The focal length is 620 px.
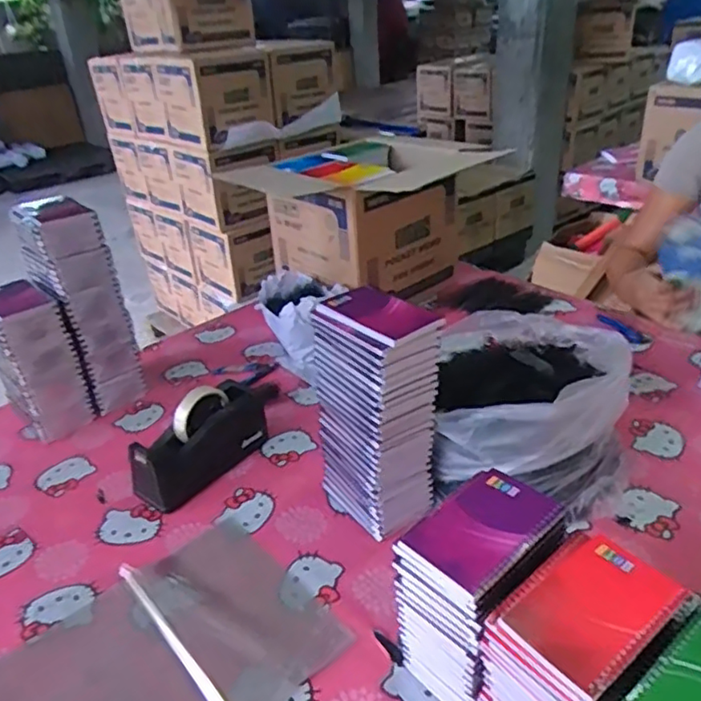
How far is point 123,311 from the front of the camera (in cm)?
107.5

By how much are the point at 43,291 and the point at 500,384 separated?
29.49 inches

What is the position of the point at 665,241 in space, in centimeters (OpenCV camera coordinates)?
(50.1, -17.3, 98.6)

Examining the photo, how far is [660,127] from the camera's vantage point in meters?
2.04

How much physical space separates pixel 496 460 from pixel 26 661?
57.8 centimetres

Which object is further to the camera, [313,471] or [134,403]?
[134,403]

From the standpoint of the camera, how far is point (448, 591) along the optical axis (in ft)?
1.67

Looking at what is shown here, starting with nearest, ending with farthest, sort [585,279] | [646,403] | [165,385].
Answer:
1. [646,403]
2. [165,385]
3. [585,279]

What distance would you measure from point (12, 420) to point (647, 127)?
205.9 cm

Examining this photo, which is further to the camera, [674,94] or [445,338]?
[674,94]

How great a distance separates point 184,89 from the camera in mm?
2484

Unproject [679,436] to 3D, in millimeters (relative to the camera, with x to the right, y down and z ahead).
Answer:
(499, 131, 939)

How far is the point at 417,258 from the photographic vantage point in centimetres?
135.1

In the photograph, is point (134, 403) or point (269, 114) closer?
point (134, 403)

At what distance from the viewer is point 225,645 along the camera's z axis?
665mm

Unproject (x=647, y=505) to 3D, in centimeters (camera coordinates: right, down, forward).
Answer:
(38.9, 20.3, 81.0)

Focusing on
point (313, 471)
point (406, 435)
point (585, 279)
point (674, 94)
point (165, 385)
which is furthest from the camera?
point (585, 279)

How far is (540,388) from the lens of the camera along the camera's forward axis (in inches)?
32.29

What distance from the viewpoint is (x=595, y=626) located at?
0.47 metres

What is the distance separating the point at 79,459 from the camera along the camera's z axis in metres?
0.97

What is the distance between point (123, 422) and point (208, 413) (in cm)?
25.7

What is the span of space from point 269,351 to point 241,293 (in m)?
1.47

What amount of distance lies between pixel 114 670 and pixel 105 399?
0.54m
